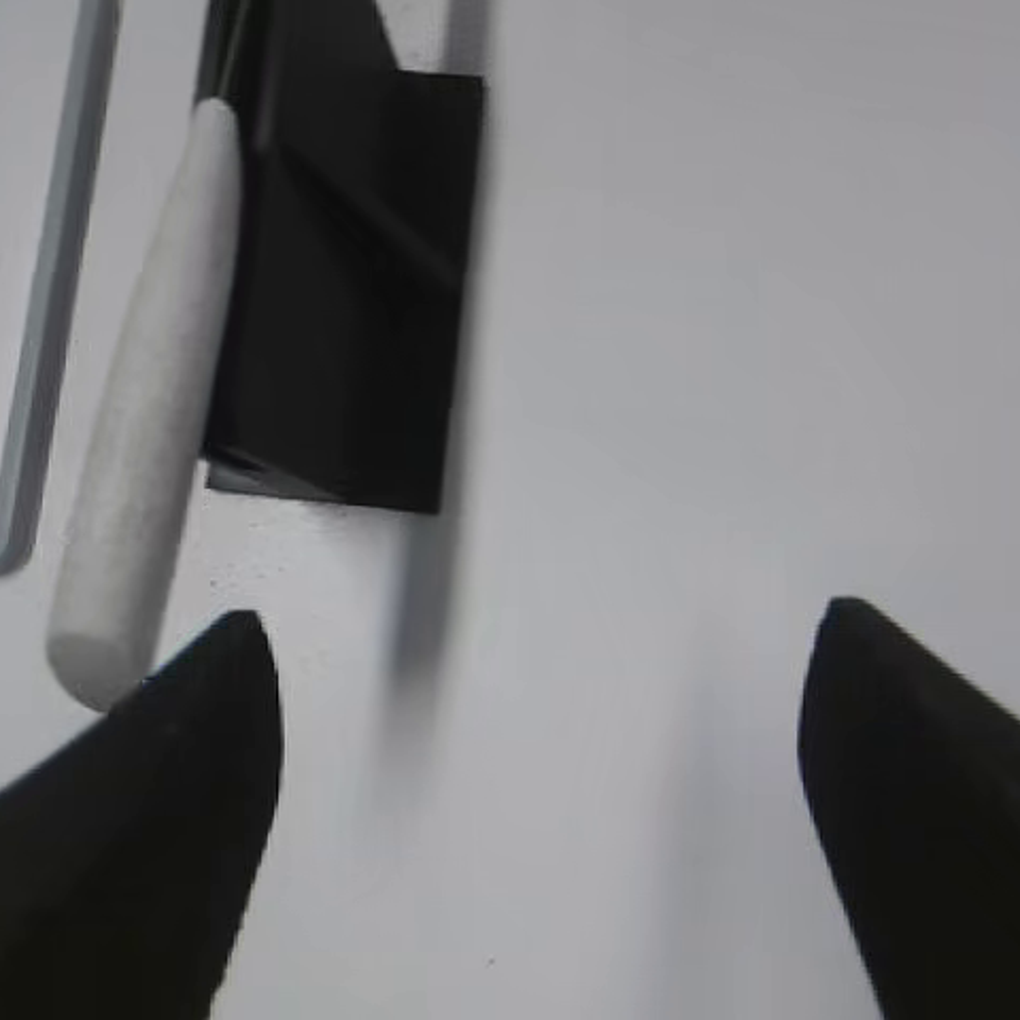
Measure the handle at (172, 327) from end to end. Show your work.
Actual size ≈ 12.9 cm
Opposite edges: (85, 705), (225, 102)
Size in pixels = √((225 − 85)² + (705 − 102)²) = 619 px
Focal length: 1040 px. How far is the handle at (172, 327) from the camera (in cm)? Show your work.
Distance from the camera = focal length × actual size / size in pixels = 1040 × 12.9 / 619 = 21.7 cm
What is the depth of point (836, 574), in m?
0.338
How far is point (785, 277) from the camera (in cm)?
35.3
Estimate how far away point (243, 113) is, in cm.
23.5
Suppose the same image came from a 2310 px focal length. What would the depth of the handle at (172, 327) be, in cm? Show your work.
Distance from the camera = focal length × actual size / size in pixels = 2310 × 12.9 / 619 = 48.1 cm
